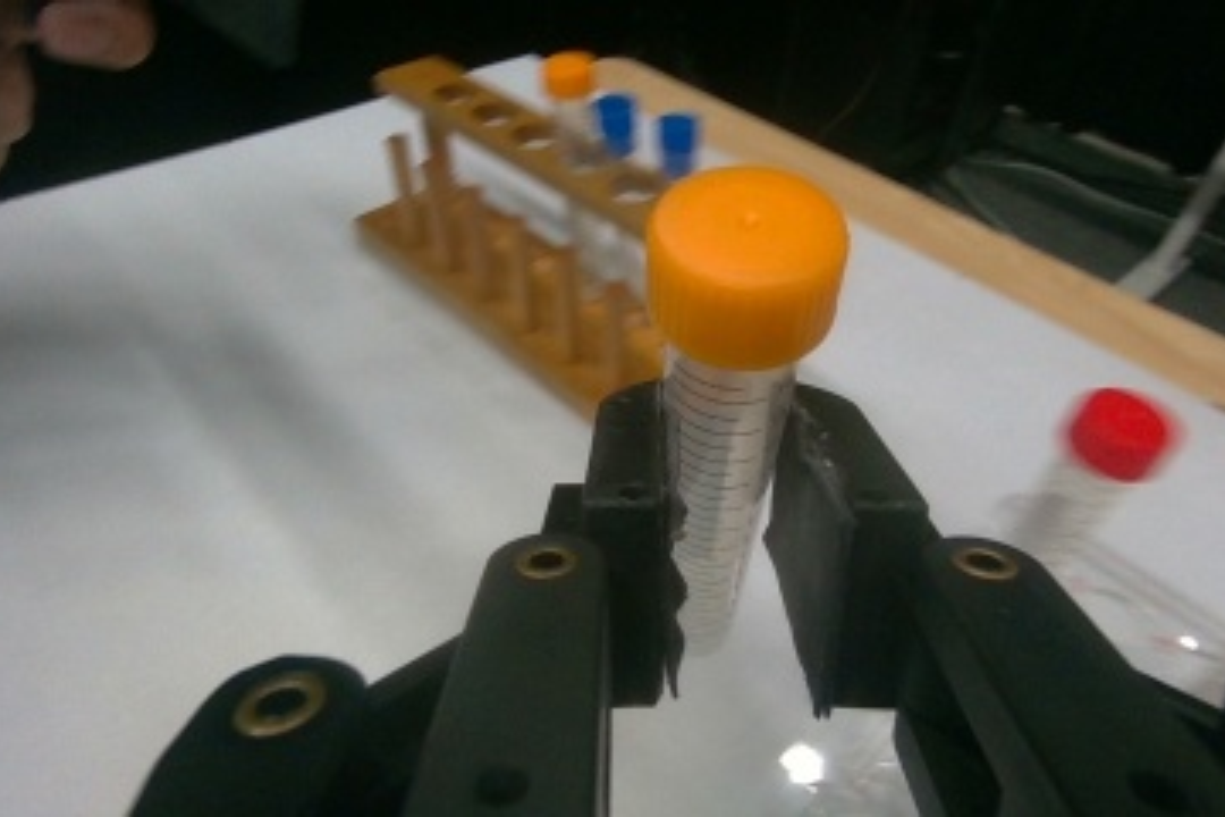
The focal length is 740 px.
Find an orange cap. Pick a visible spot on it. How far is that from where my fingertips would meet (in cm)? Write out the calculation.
Where the fingertips would meet: at (706, 464), depth ~ 11.2 cm
Orange cap: at (746, 236), depth ~ 6.3 cm
Ahead = object depth - fingertip depth = 6.3 - 11.2 = -4.9 cm
Right of the fingertips ~ -0.1 cm
Down from the fingertips ~ -2.3 cm
Straight-line distance = sqrt(ahead**2 + right**2 + down**2) = sqrt((-4.9)**2 + (-0.1)**2 + (-2.3)**2) = 5.4 cm
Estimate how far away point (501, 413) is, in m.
0.326
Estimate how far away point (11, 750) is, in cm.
22.0
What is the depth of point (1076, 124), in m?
1.899
